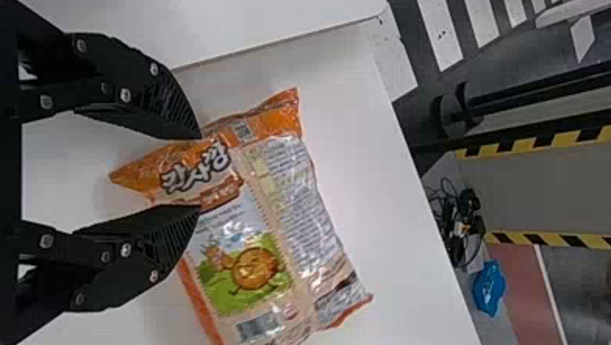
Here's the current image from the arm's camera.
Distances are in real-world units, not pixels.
Give an estimate of the distance between the spot at column 594, row 188 and the spot at column 463, row 102. A rough figure will do.
89 centimeters
the depth at the spot at column 457, row 319? A rough figure will do.
58 centimeters
camera to the spot at column 544, row 164 distance pls
A rough figure will do.
183 centimeters
Please report the distance between the lens and the spot at column 594, row 188. A rough figure will do.
172 centimeters
